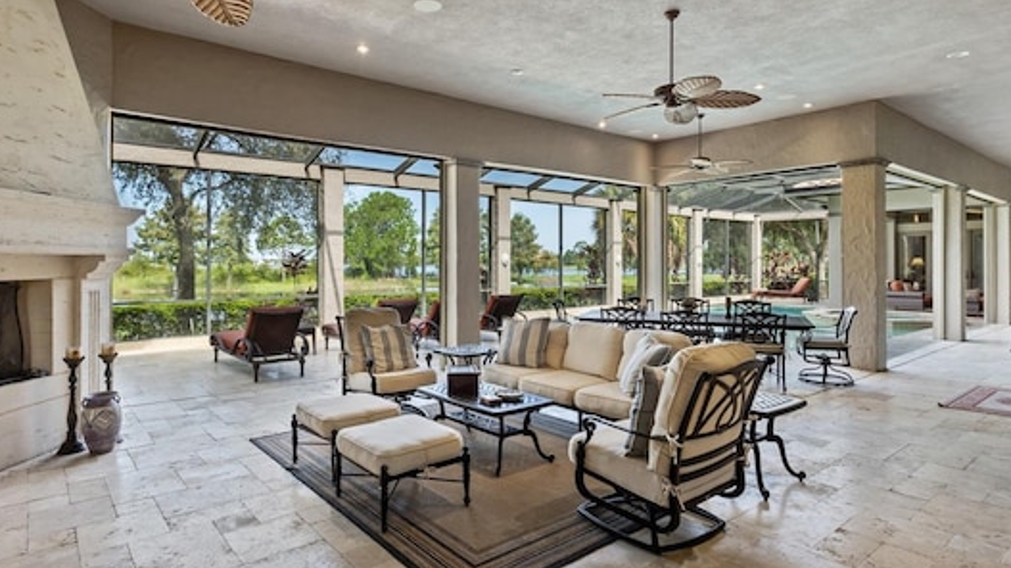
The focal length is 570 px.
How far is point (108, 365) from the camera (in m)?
4.97
